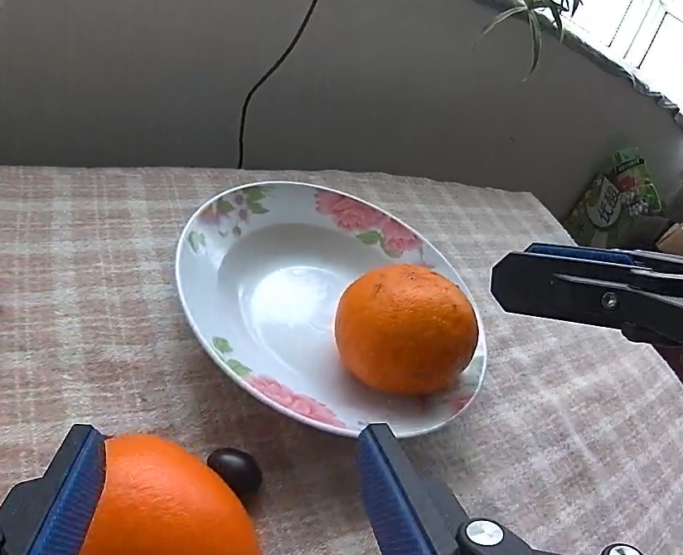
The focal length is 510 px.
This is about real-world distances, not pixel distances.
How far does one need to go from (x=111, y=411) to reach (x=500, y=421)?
222 mm

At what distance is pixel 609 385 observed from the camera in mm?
370

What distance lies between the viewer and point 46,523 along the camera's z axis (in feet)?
0.229

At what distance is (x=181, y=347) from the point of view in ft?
0.801

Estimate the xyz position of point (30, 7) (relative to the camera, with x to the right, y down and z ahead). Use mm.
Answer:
(-233, -223, 308)

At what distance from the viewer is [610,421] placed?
0.338 m

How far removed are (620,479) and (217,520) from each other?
29.3cm

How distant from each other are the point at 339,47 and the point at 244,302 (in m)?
0.323

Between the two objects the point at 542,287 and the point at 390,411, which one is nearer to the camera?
the point at 542,287

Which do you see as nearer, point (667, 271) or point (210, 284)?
point (667, 271)

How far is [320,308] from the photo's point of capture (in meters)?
0.294

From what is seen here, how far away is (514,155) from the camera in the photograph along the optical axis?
0.720 m

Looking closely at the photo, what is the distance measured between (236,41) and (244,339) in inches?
12.01

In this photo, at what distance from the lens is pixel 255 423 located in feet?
0.754

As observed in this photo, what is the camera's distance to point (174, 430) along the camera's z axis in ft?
0.687

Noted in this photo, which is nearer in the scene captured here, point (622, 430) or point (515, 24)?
point (622, 430)

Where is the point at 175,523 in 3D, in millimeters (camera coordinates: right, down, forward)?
(-44, 70, 126)

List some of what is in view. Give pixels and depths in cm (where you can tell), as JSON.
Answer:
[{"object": "large orange", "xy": [171, 547], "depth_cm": 12.2}, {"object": "dark fruit", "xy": [235, 471]}]
